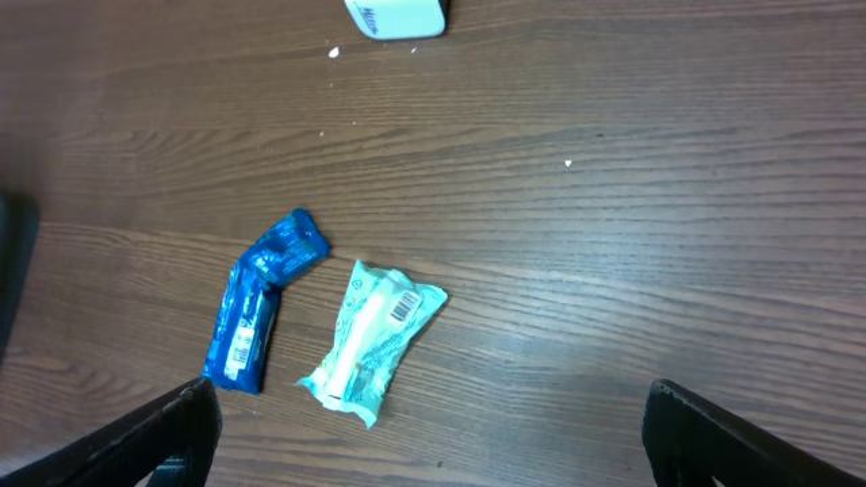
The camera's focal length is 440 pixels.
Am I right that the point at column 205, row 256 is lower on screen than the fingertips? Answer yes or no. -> No
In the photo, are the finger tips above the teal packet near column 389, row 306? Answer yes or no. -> No
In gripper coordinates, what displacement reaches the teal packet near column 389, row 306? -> Left by 0.033 m, down by 0.120 m, forward by 0.223 m
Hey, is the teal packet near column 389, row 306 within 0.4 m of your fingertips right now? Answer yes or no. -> Yes
